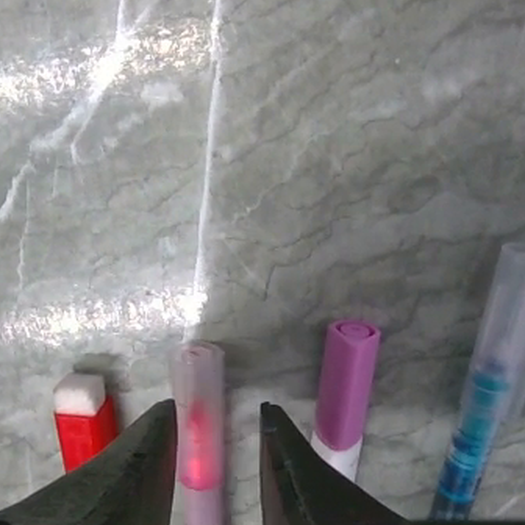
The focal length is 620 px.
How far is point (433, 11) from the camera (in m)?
0.117
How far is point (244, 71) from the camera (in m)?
0.128
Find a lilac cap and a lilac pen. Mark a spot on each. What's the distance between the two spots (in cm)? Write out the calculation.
Lilac cap: pixel (352, 338), depth ≈ 14.2 cm
Lilac pen: pixel (199, 361), depth ≈ 15.1 cm
Offset across the image ≈ 3.6 cm
Depth offset = 15.1 - 14.2 = 0.9 cm
Total distance = √(offset across the image² + depth offset²) = √(3.6² + 0.9²) = 3.7 cm
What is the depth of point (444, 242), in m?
0.136
